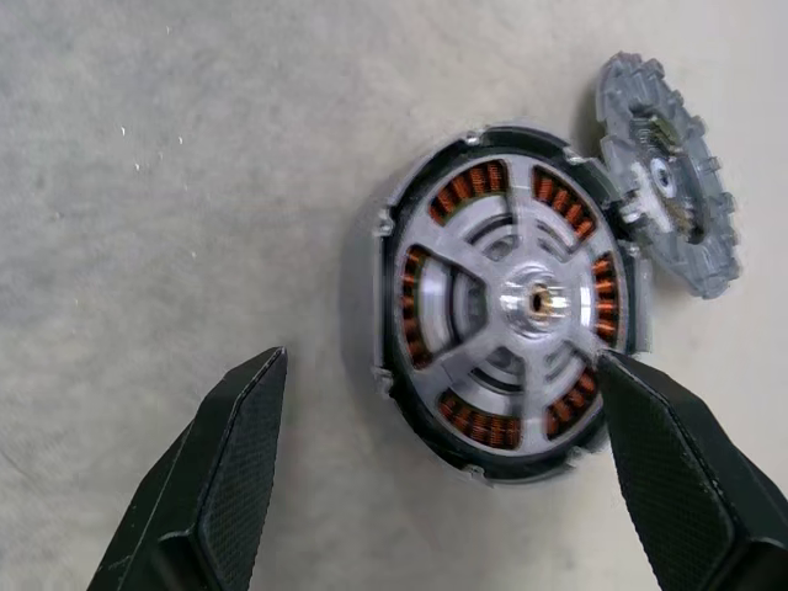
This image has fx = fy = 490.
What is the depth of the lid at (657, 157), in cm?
17.7
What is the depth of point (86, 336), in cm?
9.5
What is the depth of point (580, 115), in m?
0.174
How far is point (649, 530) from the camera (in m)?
0.080
